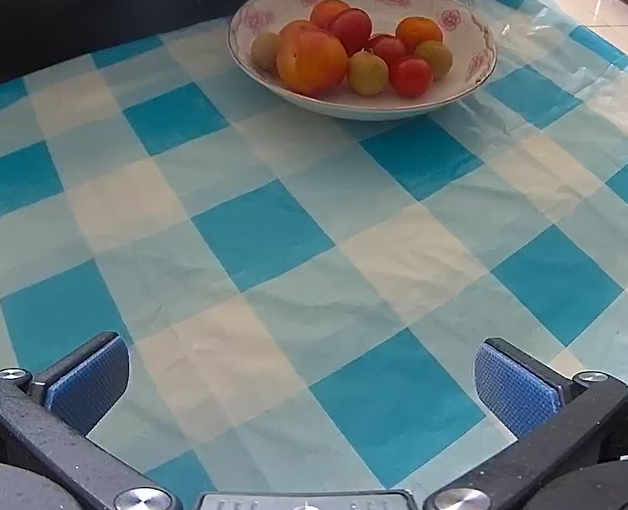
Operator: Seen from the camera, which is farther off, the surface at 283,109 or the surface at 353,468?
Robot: The surface at 283,109
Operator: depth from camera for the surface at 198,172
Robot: Approximately 30.5cm
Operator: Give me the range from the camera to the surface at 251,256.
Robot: Approximately 27.0cm
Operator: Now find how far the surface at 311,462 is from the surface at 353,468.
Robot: Approximately 1.7cm
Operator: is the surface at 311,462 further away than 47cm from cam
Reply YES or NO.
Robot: NO
